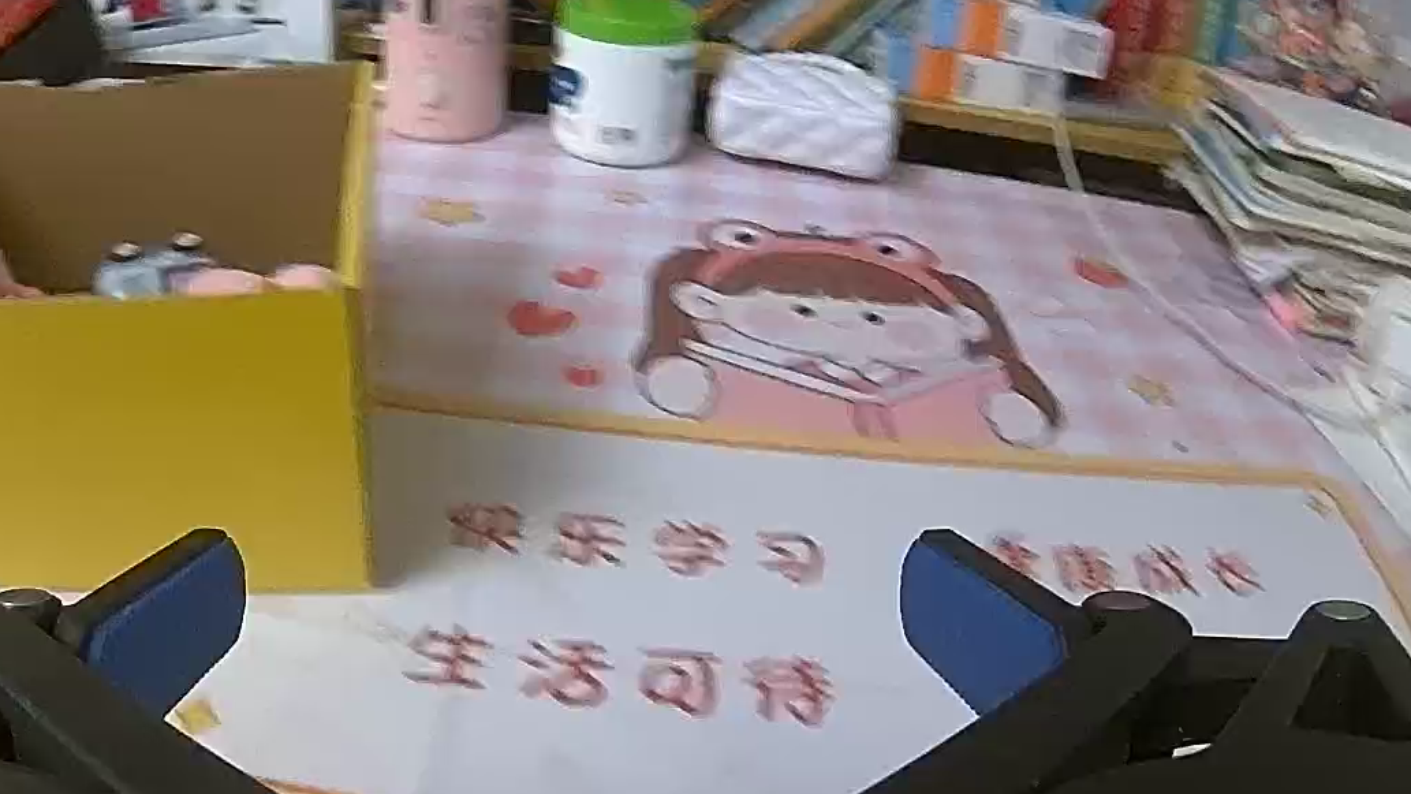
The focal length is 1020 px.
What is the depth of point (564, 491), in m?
0.392
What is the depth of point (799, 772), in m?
0.283
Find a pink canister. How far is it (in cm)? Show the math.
Position in the image: (448, 18)
Edges: (381, 17), (506, 20)
Size in pixels = √((506 - 381)² + (20 - 17)²) = 125 px
True size ≈ 8.6 cm
Depth = focal length · true size / size in pixels = 1020 · 8.6 / 125 = 70.2 cm
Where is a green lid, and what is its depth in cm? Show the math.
Position in the image: (627, 17)
Edges: (556, 17), (697, 17)
Size in pixels = 697 - 556 = 141 px
True size ≈ 9.4 cm
Depth = focal length · true size / size in pixels = 1020 · 9.4 / 141 = 68.0 cm
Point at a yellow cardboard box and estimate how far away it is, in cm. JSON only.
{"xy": [59, 428], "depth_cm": 28.3}
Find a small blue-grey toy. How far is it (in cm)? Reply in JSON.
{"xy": [150, 264], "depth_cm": 43.9}
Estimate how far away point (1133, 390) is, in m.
0.477
